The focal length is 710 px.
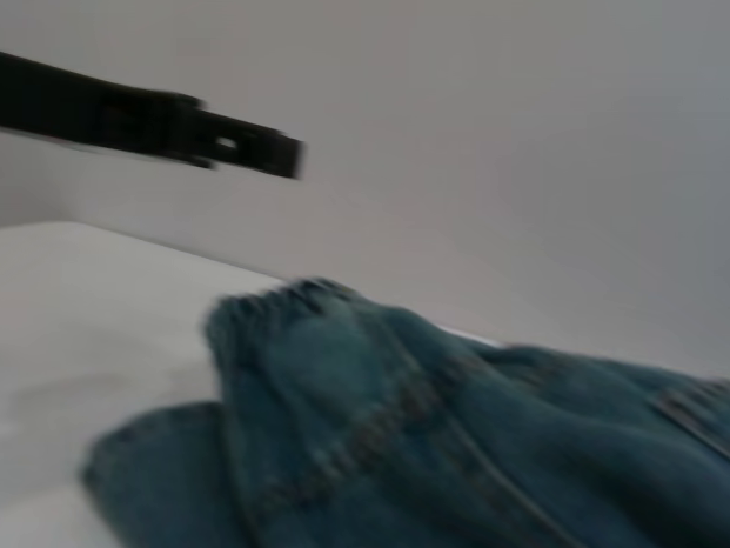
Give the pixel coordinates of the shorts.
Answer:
[455,449]

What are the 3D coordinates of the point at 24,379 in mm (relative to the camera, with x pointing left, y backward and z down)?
(179, -379, 55)

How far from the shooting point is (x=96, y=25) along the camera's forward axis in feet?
2.087

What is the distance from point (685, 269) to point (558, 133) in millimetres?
104

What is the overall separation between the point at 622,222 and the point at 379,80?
0.186 meters

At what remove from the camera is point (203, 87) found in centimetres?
58.0

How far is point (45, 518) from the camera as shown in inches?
10.67

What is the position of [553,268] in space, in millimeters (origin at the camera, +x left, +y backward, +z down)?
(-115, -436, -3)

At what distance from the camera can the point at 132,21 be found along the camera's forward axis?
0.608 m

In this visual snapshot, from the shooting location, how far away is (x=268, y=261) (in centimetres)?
58.6

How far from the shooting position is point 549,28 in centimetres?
40.4

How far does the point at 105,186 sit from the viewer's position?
2.277ft

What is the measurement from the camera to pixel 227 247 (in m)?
0.613

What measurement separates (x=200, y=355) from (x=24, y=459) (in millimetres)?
128

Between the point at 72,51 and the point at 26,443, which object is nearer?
the point at 26,443

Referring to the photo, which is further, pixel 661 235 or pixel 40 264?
pixel 40 264

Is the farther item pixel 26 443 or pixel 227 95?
pixel 227 95

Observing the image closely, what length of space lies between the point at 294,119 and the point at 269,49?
0.054 m
